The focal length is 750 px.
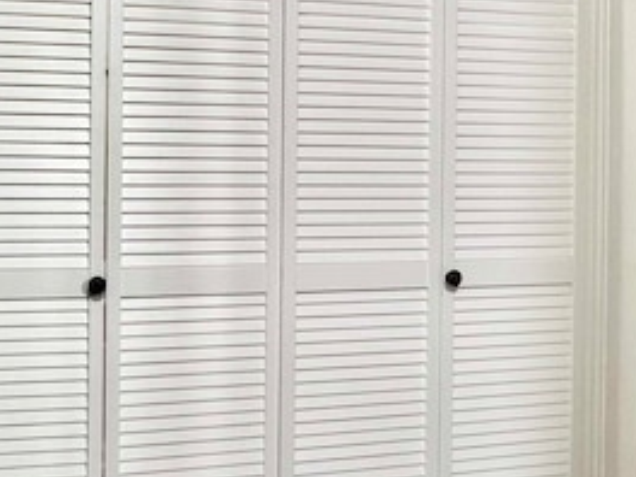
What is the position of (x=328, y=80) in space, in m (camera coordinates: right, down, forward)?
(0.02, -0.34, 1.63)

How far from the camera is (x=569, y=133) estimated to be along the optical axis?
6.17ft

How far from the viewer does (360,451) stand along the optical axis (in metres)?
1.75

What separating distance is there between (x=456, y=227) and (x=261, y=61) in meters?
0.59

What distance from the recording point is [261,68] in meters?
1.56

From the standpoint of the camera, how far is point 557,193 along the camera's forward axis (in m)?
1.89

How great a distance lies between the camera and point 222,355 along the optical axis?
5.23 ft

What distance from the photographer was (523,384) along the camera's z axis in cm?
190

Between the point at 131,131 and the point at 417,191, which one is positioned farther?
the point at 417,191

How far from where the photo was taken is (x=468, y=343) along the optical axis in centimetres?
183

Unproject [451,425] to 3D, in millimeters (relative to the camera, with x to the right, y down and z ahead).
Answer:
(283, 414, 1832)

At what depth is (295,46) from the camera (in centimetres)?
158

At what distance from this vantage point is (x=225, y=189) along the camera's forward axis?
5.11 ft

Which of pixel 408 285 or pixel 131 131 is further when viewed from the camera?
pixel 408 285

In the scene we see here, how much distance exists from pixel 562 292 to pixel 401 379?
0.45m

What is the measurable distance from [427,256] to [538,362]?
0.38 meters

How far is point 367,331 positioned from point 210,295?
0.37 m

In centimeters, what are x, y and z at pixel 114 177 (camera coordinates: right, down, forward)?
(-41, -12, 146)

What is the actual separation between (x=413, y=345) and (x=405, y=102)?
21.4 inches

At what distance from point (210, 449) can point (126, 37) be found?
34.6 inches
